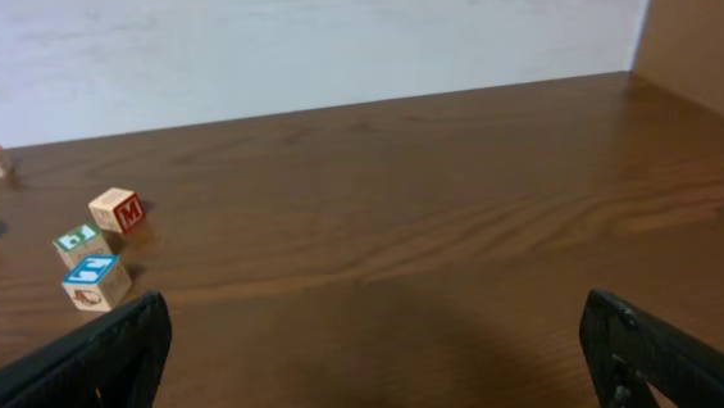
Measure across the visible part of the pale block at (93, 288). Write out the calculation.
Physical span ~ 4.5 cm
Endpoints: (76, 306), (119, 262)
Span in the image = sqrt((119 - 76)**2 + (306 - 262)**2) = 62 px
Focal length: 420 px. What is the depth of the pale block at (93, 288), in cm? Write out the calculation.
Depth = focal length * physical span / span in the image = 420 * 4.5 / 62 = 30.5 cm
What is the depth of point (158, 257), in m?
0.370
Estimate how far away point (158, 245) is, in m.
0.384
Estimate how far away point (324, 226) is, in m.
0.392
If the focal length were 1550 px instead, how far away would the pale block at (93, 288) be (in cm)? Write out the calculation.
Depth = focal length * physical span / span in the image = 1550 * 4.5 / 62 = 112.5 cm
